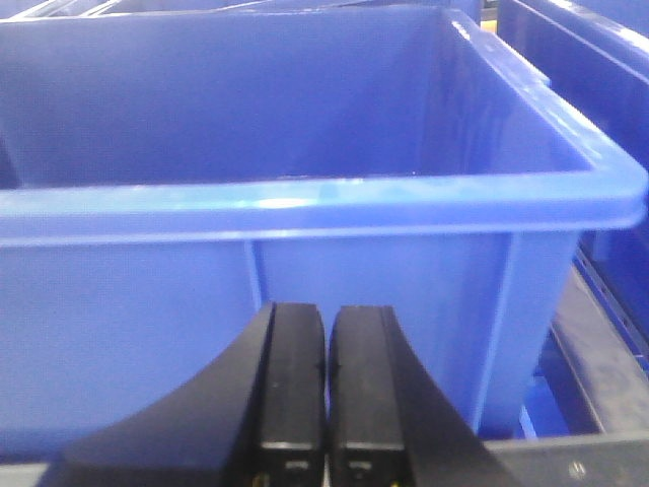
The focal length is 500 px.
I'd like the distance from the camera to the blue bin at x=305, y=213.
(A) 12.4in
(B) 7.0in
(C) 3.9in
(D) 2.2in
B
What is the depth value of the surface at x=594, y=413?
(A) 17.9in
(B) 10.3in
B
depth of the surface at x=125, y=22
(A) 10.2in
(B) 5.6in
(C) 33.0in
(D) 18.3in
D
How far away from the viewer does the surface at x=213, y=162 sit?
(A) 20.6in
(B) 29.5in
A
